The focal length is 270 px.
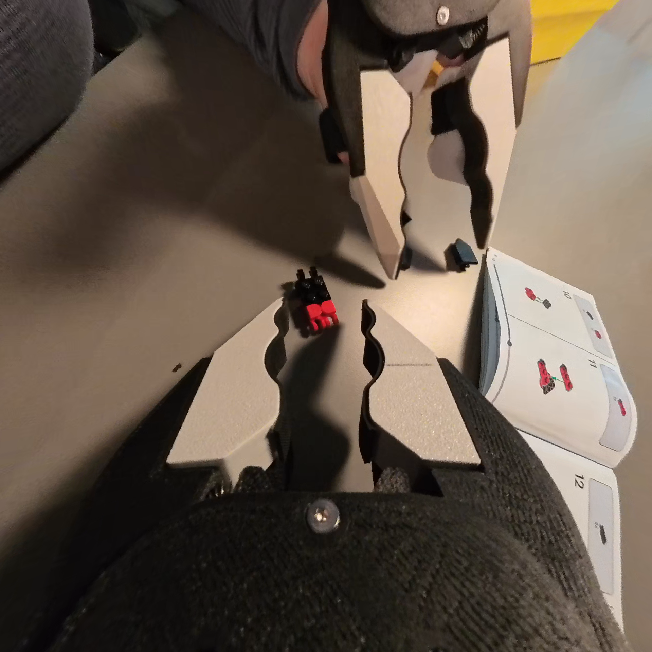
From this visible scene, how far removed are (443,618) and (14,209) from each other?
0.228 meters

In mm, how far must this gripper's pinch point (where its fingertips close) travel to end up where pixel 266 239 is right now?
58

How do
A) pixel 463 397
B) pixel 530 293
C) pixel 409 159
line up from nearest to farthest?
pixel 463 397 < pixel 530 293 < pixel 409 159

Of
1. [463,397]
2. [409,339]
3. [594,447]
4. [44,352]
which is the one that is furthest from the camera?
[594,447]

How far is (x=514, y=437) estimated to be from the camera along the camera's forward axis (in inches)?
2.66

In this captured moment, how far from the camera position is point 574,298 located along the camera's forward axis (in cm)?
21.8

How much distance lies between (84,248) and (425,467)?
0.184 meters

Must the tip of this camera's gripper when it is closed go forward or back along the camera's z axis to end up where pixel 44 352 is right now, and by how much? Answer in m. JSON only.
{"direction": "back", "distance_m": 0.030}

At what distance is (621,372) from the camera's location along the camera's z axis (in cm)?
20.7

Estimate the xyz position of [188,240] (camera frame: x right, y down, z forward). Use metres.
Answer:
(-0.080, -0.049, 0.159)

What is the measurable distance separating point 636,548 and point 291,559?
0.240 m

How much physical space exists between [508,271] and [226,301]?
0.203 metres

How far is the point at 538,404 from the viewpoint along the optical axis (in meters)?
0.162

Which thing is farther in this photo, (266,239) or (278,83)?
(278,83)

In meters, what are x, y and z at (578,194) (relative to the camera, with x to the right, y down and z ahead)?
(0.257, -0.134, 0.278)

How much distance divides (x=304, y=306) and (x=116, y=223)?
0.113 metres

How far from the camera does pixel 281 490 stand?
12.7cm

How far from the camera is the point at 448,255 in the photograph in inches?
8.07

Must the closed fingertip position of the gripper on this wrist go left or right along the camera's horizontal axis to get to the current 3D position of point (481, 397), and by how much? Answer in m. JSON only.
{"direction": "right", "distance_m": 0.045}

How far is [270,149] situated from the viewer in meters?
0.198

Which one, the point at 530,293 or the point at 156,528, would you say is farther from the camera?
the point at 530,293

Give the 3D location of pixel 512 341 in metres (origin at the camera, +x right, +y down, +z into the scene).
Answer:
(0.114, 0.010, 0.167)

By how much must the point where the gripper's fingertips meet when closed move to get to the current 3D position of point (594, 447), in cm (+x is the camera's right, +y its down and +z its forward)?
(16.6, 8.9, 1.5)

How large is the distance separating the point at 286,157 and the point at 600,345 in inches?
10.35

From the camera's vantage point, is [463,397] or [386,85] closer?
[463,397]

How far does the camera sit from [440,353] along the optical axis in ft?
0.572

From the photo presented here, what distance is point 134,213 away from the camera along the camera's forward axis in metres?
0.156
